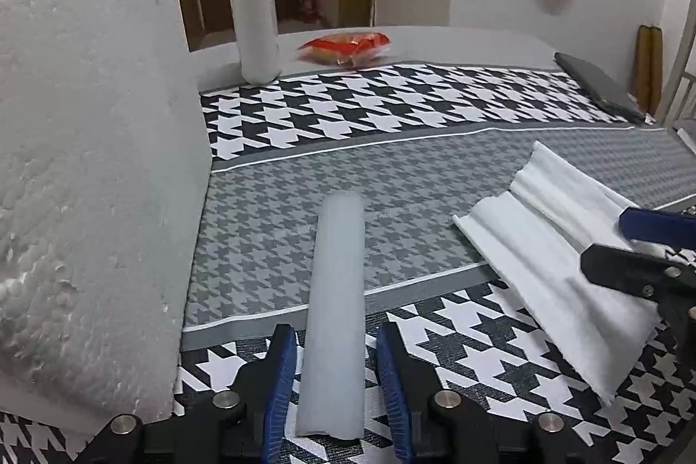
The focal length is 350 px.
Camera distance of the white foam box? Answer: That's 5.4 cm.
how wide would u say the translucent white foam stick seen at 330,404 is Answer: Just about 2.2 cm.
